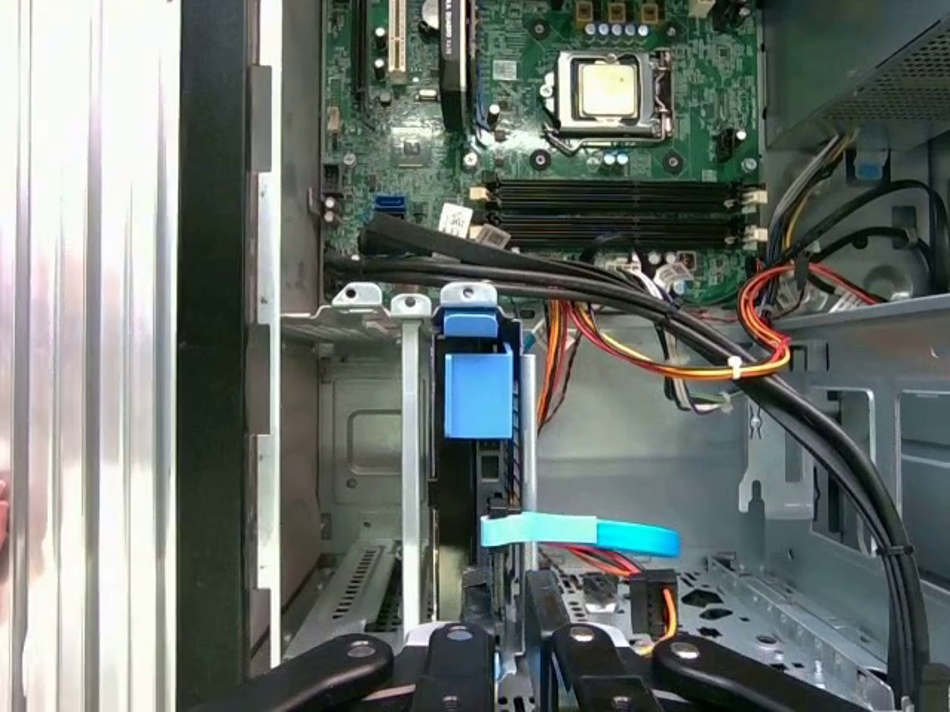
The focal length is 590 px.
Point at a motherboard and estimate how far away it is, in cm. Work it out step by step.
Pixel: (579, 126)
Endpoints: (322, 152), (757, 152)
Apparent size = 757 − 322 = 435 px
Real size ≈ 24.3 cm
Depth = focal length × real size ÷ apparent size = 590 × 24.3 ÷ 435 = 33.0 cm
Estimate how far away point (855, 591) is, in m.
0.254
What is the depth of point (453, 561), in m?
0.184
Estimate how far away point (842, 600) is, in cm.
26.2
